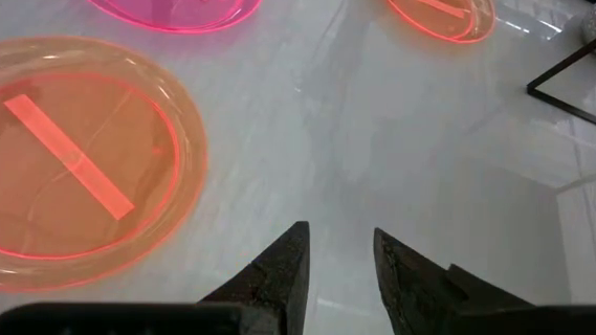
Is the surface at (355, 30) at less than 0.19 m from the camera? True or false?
false
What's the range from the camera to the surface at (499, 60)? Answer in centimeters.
Maybe 37 cm.
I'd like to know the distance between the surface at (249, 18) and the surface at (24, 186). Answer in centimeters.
roughly 20 cm
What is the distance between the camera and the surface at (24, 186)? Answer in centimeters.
Maybe 19 cm.
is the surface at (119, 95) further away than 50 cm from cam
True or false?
false
